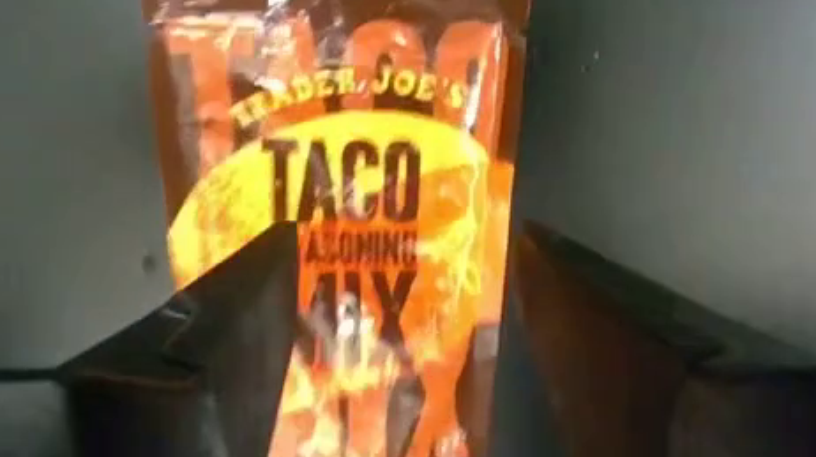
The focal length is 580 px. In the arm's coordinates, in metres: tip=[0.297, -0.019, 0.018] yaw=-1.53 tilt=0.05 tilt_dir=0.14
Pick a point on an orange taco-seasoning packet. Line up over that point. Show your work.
Orange taco-seasoning packet: pixel (340, 175)
Spot straight below the gripper: (415, 237)
Offset right in the image ~ -0.015 m
Offset up in the image ~ 0.013 m
Image right, in the arm's axes = (cos(yaw), sin(yaw)) = (cos(-1.53), sin(-1.53)) = (0.041, -0.999)
Image up, in the arm's axes = (-sin(yaw), cos(yaw)) = (0.999, 0.041)
Move = offset right * image right + offset up * image up = -0.015 * (0.041, -0.999) + 0.013 * (0.999, 0.041) = (0.012, 0.016) m
Target = tip + move = (0.297, -0.019) + (0.012, 0.016) = (0.309, -0.003) m
Distance to move = sqrt(0.012**2 + 0.016**2) = 0.02000 m
Already lined up (within 0.02 m)? 0.02000 >= 0.02, so no
